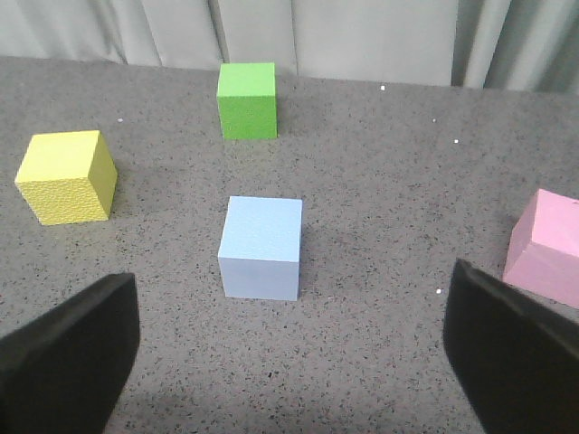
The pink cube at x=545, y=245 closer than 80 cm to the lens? yes
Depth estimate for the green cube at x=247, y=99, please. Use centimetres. The green cube at x=247, y=99 sits about 45.6 cm away.
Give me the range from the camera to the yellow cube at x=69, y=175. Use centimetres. Its depth is about 37.9 cm.
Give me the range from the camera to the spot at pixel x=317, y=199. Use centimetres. Maybe 43.9 cm.
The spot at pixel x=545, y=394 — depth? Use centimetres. The depth is 7.1 cm.
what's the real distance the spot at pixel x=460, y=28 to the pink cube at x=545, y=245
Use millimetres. Around 311 mm, point to point.
